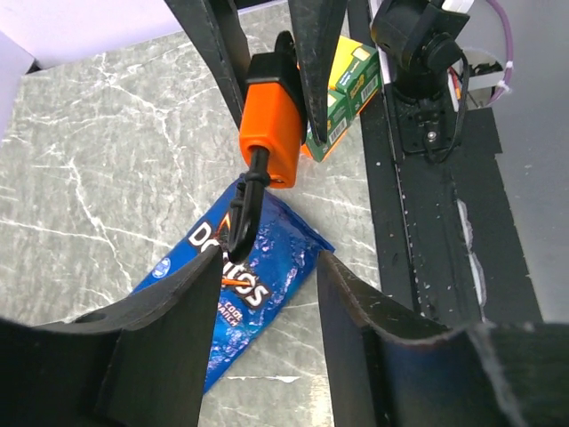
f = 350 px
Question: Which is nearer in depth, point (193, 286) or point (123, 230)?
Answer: It looks like point (193, 286) is nearer.

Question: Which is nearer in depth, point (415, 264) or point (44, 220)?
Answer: It looks like point (415, 264) is nearer.

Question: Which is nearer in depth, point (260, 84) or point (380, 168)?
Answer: It looks like point (260, 84) is nearer.

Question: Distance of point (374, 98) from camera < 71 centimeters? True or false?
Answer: true

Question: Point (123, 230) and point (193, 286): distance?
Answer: About 48.9 centimeters.

